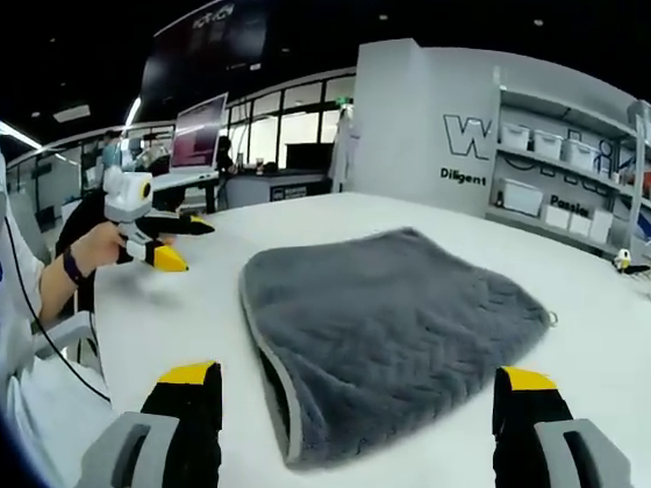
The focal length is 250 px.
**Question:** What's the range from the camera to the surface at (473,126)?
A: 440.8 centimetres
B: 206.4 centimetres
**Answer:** B

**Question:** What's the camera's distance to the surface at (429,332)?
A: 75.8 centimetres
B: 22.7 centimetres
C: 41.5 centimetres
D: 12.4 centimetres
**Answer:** B

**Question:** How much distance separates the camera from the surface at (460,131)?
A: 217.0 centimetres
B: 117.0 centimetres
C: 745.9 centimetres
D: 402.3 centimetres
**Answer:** A

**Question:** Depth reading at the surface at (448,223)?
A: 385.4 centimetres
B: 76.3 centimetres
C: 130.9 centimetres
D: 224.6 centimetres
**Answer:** B

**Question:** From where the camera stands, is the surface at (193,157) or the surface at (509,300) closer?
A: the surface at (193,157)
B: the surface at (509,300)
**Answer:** B

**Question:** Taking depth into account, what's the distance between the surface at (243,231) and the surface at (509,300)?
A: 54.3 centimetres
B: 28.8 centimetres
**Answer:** A

